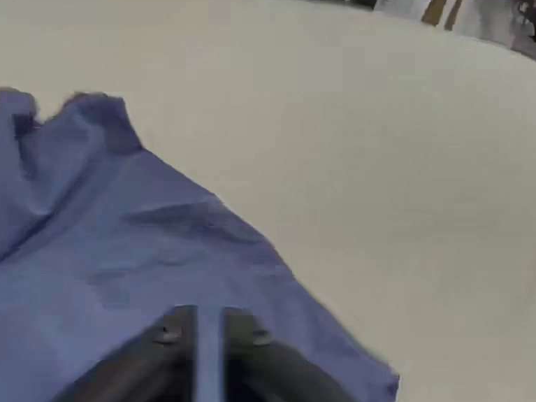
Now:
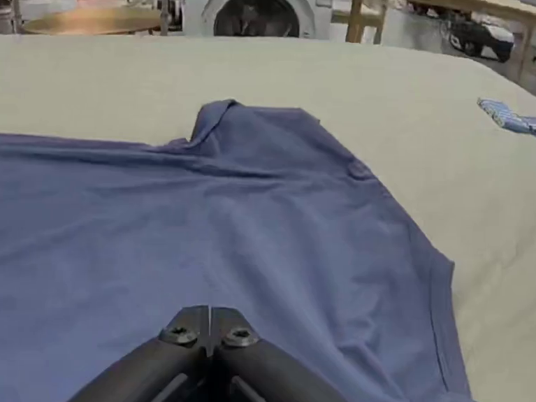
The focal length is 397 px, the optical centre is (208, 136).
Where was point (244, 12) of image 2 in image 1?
out of view
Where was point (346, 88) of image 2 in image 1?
[469, 126]
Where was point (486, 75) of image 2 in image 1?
out of view
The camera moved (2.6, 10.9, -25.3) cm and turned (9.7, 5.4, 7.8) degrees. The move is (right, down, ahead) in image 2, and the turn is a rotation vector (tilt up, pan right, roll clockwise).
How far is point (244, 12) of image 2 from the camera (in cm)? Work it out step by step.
Same point in image 1: out of view, so can't triangulate
Depth by eye: about 153.3 cm
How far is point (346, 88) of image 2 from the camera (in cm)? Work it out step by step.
Same point in image 1: (469, 126)
Lens distortion: too large to triangulate
Depth by eye: about 70.2 cm
